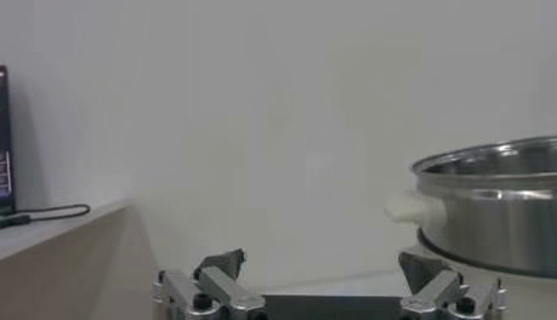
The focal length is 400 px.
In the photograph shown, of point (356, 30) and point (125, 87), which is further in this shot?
point (125, 87)

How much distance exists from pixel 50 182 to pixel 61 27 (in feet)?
0.905

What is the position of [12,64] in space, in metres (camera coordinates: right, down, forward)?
(-0.471, -0.169, 0.740)

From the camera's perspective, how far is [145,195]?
729 millimetres

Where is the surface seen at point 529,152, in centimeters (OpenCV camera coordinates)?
(30.8, -1.0, 46.6)

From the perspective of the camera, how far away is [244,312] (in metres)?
0.151

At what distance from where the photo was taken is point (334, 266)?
27.57 inches

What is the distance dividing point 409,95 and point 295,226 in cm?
29.8

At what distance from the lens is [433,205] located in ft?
1.112

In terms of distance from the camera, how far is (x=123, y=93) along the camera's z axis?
2.360ft

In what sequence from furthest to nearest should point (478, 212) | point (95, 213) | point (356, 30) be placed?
point (356, 30) → point (95, 213) → point (478, 212)

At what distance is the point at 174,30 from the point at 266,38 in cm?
16.1

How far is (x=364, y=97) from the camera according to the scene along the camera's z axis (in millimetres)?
669

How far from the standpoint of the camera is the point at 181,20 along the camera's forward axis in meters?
0.697

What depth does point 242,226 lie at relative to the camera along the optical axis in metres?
0.713

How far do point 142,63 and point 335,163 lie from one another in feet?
1.237

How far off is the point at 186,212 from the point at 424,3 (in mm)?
544

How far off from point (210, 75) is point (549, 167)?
52.8 cm

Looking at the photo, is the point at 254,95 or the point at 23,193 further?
the point at 23,193

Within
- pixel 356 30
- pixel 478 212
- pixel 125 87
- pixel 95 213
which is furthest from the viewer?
pixel 125 87

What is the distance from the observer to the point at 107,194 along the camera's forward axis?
2.417 ft

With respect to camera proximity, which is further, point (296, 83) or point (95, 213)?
point (296, 83)

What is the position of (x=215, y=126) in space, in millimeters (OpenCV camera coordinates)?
(-108, -58, 704)
